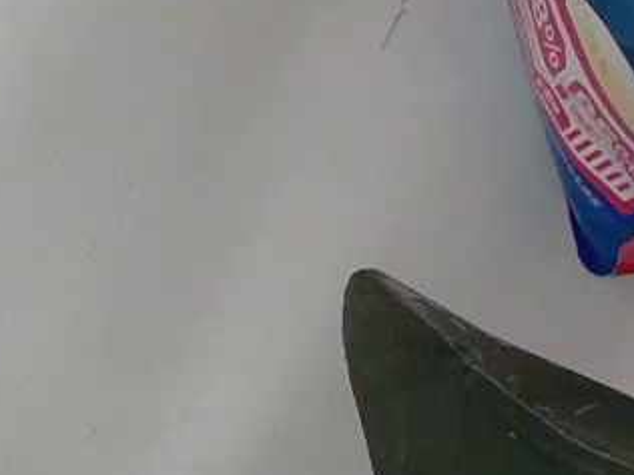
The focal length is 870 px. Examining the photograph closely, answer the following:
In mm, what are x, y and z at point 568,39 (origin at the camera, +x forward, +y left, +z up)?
(302, -80, 65)

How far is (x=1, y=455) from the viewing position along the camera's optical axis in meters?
0.345

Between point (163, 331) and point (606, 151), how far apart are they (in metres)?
0.180

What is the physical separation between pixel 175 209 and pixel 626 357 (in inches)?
7.71

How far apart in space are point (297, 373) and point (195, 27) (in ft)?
0.505

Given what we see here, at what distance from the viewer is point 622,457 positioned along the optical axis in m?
0.079

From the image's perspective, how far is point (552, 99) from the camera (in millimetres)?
342

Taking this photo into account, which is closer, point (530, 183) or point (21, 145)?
point (21, 145)

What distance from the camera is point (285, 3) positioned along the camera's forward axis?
379mm

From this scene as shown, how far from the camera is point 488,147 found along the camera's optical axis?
390 millimetres

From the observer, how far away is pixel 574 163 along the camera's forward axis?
35.4 centimetres

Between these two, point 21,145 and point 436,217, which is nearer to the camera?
point 21,145

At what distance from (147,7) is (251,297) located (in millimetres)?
134

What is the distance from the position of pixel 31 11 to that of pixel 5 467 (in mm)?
196

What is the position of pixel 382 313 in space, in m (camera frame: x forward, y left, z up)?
(0.133, -0.009, -0.011)

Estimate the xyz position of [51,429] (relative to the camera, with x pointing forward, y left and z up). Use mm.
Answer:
(349, 110, -80)

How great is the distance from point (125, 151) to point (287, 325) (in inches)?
3.95

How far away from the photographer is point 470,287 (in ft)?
1.264

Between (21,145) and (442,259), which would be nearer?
(21,145)

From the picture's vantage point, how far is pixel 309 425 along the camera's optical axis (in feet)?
1.212

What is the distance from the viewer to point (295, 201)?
1.227 feet
